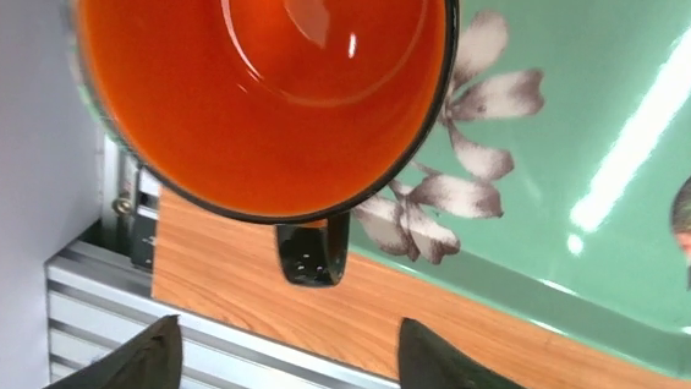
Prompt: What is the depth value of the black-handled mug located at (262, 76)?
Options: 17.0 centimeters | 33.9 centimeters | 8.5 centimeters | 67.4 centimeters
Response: 17.0 centimeters

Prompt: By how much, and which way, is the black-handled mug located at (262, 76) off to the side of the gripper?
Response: Left by 0.9 centimeters.

